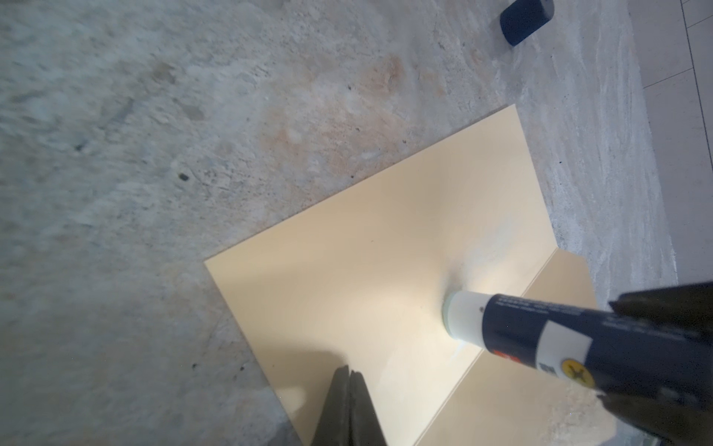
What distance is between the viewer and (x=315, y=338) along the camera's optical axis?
9.4 centimetres

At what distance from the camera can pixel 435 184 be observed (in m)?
0.135

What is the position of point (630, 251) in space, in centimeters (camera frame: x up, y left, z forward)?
(-1.5, -33.6, 29.2)

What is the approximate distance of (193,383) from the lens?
0.075m

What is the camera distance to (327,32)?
111 millimetres

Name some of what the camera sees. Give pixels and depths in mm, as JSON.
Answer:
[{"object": "dark blue cap", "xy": [525, 19], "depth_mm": 180}, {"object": "dark blue glue stick", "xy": [521, 332], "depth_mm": 95}]

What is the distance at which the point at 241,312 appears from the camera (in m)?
0.083

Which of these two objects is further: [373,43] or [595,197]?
[595,197]

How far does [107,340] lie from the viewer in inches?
2.63

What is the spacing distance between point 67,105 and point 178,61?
0.105 feet

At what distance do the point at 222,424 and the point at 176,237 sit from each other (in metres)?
0.056

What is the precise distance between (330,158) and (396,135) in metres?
0.041

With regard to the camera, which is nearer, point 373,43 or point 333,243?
point 333,243

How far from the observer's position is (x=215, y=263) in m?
0.081

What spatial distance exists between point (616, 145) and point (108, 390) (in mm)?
479

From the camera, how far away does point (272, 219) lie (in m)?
0.091

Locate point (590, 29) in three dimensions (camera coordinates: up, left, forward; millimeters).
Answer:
(228, -289, 293)

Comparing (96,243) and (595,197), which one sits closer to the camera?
(96,243)
